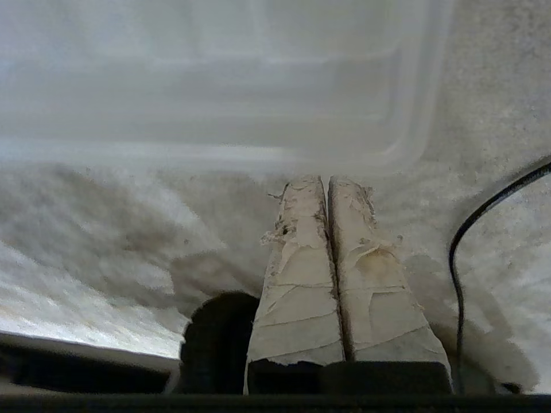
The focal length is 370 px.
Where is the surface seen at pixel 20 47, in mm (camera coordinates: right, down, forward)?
(-141, -88, 210)

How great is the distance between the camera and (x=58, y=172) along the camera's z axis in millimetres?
308

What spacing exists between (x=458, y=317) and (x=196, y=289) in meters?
0.310

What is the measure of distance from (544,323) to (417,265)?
0.169m

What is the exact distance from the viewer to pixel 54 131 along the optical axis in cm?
26.4

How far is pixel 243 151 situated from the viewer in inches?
9.54

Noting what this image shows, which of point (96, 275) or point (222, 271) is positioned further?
point (96, 275)

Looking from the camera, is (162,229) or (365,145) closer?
(365,145)

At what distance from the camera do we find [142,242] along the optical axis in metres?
0.388

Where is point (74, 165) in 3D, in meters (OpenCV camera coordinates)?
(-0.157, -0.032, 0.294)

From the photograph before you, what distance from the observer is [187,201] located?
0.304m

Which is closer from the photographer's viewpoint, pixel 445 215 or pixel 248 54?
pixel 248 54

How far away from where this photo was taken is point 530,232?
0.250 m

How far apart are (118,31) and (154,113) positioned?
53mm

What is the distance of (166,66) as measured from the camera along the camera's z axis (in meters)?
0.199

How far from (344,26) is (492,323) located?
1.190 ft

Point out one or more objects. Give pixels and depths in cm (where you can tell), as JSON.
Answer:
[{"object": "box wall", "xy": [412, 115], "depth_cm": 19.2}, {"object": "cable", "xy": [475, 218]}]

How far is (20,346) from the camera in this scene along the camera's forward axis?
126.9 cm
